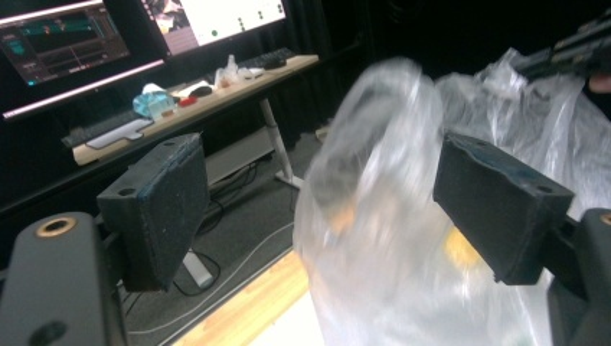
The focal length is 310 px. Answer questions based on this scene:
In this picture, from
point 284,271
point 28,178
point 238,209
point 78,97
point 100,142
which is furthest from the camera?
point 238,209

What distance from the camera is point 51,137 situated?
1.34 meters

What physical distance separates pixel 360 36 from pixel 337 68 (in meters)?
0.16

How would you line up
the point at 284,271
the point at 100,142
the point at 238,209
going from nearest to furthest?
the point at 284,271, the point at 100,142, the point at 238,209

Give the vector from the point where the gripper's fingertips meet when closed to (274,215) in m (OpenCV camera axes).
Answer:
(-0.177, 0.234, 1.611)

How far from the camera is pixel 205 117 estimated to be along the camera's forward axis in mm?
1009

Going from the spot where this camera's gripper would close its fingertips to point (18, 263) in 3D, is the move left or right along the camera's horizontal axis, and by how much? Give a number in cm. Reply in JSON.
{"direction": "left", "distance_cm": 5.8}

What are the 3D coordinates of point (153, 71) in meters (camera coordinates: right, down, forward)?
(-0.674, -0.452, 1.375)

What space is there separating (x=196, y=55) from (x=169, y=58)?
126 millimetres

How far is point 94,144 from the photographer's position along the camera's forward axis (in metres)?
1.03

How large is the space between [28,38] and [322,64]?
3.473 feet

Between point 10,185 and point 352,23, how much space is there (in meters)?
1.62

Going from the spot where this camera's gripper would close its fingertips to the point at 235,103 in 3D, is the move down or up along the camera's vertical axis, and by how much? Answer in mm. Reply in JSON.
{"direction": "up", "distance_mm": 237}

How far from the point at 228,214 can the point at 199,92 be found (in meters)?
0.81

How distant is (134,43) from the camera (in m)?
1.30

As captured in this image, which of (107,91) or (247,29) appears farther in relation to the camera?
(247,29)

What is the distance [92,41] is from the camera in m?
1.21

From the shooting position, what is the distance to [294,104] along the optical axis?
7.501 feet

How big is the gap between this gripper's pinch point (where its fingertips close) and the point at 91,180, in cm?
93.2

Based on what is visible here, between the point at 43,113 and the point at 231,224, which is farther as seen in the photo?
the point at 231,224

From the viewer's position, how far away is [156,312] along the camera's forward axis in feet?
4.41

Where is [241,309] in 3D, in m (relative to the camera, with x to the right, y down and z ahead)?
(-0.091, 0.191, 0.440)

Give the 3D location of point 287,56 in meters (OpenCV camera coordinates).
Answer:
(-0.086, -0.542, 1.452)

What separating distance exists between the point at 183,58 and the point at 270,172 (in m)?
0.92

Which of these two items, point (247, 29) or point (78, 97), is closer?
point (78, 97)

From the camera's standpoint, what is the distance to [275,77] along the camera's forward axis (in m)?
1.22

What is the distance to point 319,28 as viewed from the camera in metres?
1.31
